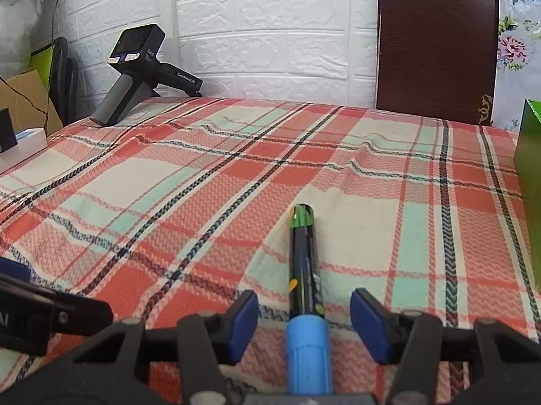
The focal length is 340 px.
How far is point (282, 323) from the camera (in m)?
0.153
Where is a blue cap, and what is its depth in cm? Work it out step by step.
Position in the image: (308, 333)
Endpoints: (286, 355), (330, 353)
Size in pixels = √((330 - 286)² + (355 - 353)²) = 44 px
True size ≈ 1.6 cm
Depth = focal length · true size / size in pixels = 340 · 1.6 / 44 = 12.4 cm
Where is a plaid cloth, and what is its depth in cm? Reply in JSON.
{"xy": [157, 215], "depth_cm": 23.5}
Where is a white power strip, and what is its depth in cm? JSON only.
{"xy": [30, 138], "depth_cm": 35.5}
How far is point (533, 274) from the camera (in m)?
0.174
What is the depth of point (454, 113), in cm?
44.9
